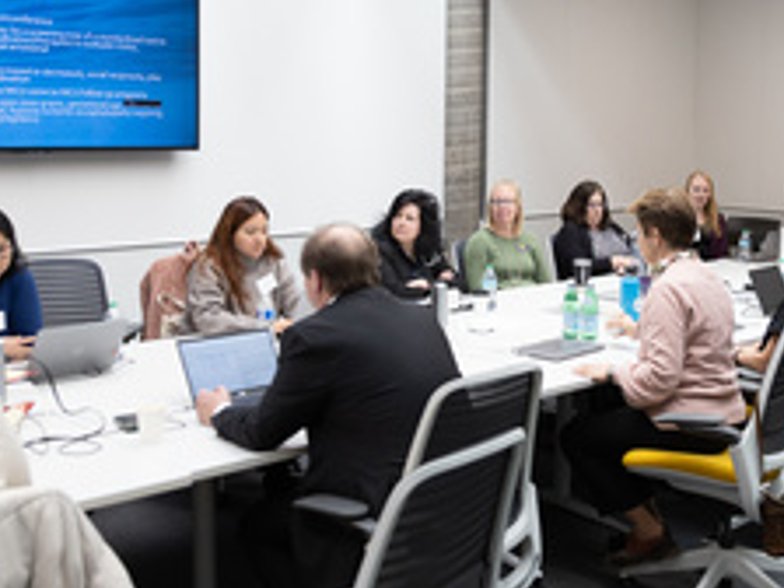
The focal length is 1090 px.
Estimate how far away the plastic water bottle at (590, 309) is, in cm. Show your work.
Edges: (588, 284), (589, 340)
Actual span ~ 21.7 cm
Span in pixels = sqrt((589 - 588)**2 + (340 - 284)**2) = 56 px
Depth = focal length * actual span / span in pixels = 1090 * 21.7 / 56 = 422.4 cm
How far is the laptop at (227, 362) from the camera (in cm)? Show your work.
Edges: (180, 365), (277, 365)
Actual span ~ 27.4 cm
Span in pixels = 277 - 180 = 97 px
Depth = focal length * actual span / span in pixels = 1090 * 27.4 / 97 = 307.9 cm
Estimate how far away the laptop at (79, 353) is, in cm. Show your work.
Edges: (30, 357), (123, 344)
Actual span ~ 28.8 cm
Span in pixels = sqrt((123 - 30)**2 + (357 - 344)**2) = 94 px
Depth = focal length * actual span / span in pixels = 1090 * 28.8 / 94 = 334.0 cm
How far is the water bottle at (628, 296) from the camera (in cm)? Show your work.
Edges: (634, 267), (631, 320)
Actual span ~ 24.3 cm
Span in pixels = sqrt((634 - 631)**2 + (320 - 267)**2) = 53 px
Depth = focal length * actual span / span in pixels = 1090 * 24.3 / 53 = 499.8 cm
